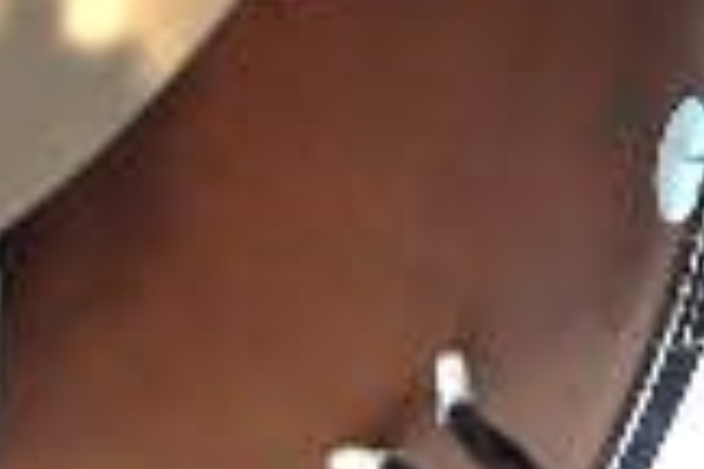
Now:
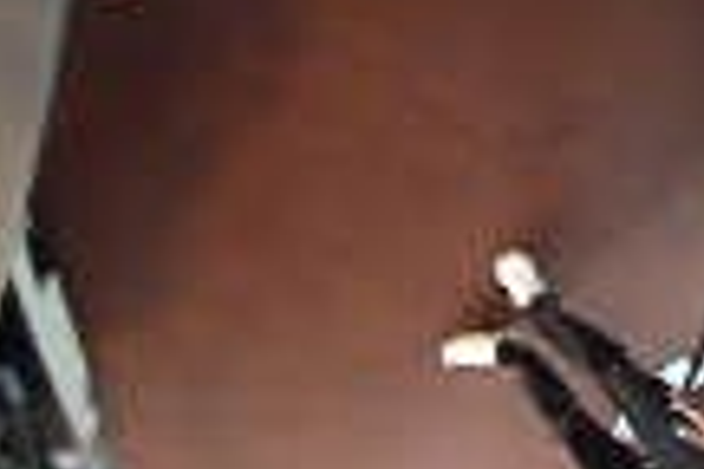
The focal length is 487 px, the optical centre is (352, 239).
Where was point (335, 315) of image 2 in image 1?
[238, 399]
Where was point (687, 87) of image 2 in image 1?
[581, 255]
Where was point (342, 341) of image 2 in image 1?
[238, 428]
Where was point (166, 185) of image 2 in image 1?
[120, 230]
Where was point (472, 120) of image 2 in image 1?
[393, 244]
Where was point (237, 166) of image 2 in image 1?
[187, 231]
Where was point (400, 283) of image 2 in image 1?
[304, 381]
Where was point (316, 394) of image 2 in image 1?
out of view
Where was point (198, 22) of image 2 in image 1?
[192, 100]
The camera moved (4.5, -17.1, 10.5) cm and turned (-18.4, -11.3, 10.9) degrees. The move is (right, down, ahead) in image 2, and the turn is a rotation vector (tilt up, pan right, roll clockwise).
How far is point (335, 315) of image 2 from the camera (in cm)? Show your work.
In image 1: (238, 399)
Lens distortion: too large to triangulate
Depth by eye ≈ 128.4 cm
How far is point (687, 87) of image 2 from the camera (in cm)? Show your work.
In image 1: (581, 255)
Lens distortion: too large to triangulate
Depth by eye ≈ 142.9 cm
